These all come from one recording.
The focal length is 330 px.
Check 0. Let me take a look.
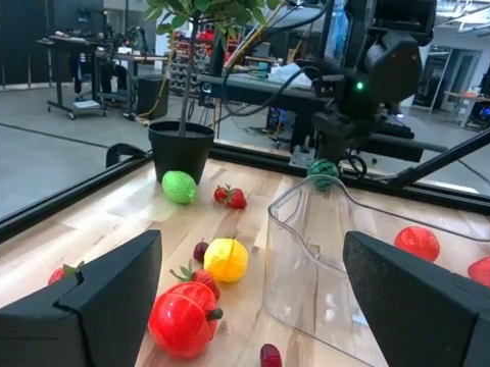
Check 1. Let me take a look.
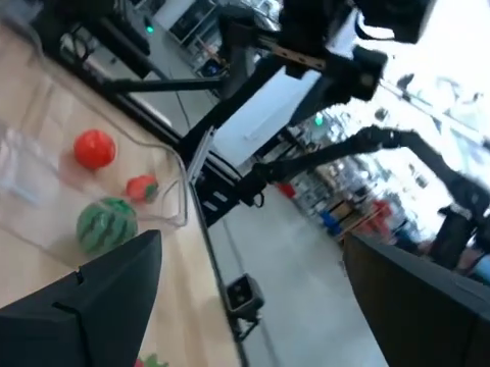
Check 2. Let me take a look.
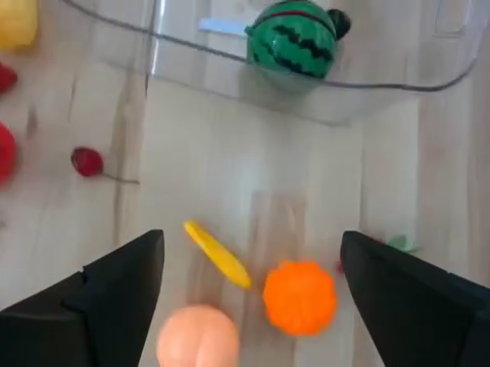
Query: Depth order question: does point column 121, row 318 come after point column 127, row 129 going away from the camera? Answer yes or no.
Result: No
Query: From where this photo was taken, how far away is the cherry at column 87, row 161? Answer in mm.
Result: About 228 mm
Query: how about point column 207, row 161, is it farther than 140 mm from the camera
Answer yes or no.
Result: Yes
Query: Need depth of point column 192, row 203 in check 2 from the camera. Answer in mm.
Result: About 251 mm
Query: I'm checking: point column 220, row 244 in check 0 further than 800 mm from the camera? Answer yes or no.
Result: No
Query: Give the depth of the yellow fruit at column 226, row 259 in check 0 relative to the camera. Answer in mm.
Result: About 360 mm
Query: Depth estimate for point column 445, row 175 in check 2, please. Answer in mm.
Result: About 279 mm
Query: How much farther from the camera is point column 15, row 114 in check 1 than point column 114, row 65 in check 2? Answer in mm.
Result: 142 mm
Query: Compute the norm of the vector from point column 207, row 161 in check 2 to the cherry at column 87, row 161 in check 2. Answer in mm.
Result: About 87 mm
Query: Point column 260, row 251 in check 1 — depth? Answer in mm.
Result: About 2808 mm
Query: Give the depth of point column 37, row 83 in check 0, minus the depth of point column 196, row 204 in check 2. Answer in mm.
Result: 4406 mm
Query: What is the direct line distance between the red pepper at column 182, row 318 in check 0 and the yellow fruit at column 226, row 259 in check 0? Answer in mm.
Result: About 111 mm
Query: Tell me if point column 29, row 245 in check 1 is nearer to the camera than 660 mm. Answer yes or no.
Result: Yes
